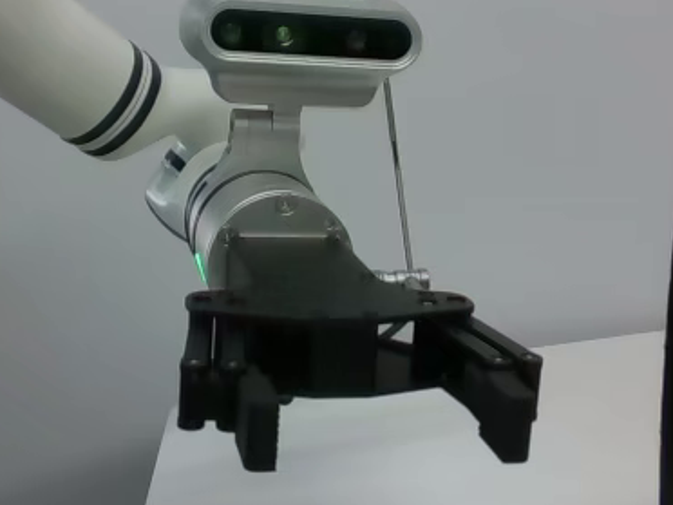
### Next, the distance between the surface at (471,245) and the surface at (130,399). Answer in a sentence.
As the crow flies, the surface at (471,245) to the surface at (130,399) is 293 millimeters.

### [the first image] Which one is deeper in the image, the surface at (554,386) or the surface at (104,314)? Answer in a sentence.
Depth comparison of the surface at (104,314) and the surface at (554,386): the farther is the surface at (104,314).

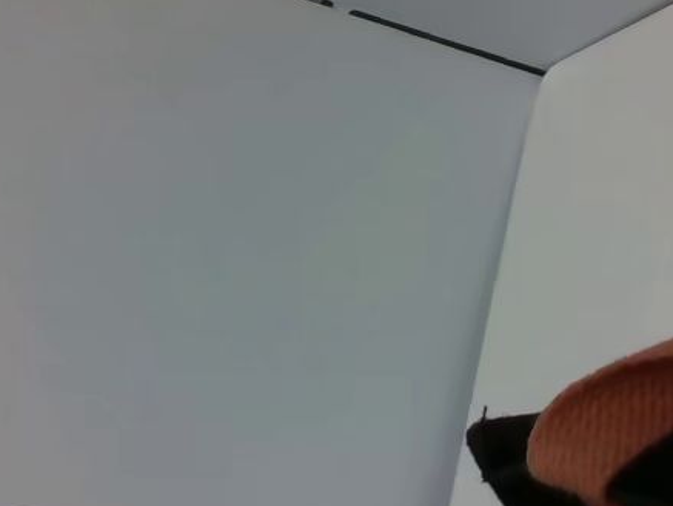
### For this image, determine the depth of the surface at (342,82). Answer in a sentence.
The scene depth at the surface at (342,82) is 694 millimeters.

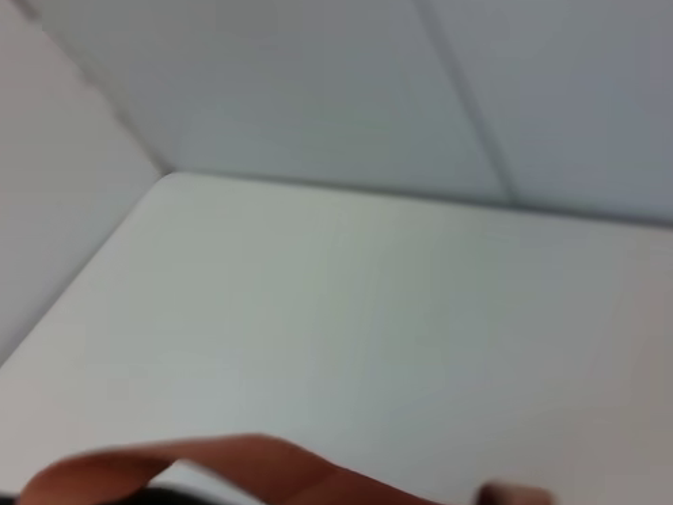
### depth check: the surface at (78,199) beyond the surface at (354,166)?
yes

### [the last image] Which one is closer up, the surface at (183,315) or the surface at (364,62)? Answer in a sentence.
Between the surface at (183,315) and the surface at (364,62), the one that comes first in depth is the surface at (364,62).

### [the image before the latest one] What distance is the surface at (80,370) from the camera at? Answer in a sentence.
Measured from the camera, the surface at (80,370) is 652 millimeters away.

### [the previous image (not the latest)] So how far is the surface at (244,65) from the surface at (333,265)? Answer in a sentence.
Between the surface at (244,65) and the surface at (333,265), the distance is 160 millimeters.

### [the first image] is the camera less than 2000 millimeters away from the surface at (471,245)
yes

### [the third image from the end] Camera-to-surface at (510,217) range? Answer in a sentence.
The camera is separated from the surface at (510,217) by 833 millimeters.

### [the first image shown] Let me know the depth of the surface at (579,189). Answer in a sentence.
The estimated depth of the surface at (579,189) from the camera is 829 millimeters.

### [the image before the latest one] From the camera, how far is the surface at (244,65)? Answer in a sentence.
The surface at (244,65) sits 677 millimeters from the camera.

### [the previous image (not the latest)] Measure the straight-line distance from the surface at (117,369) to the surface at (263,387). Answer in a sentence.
The vector from the surface at (117,369) to the surface at (263,387) has a length of 105 millimeters.

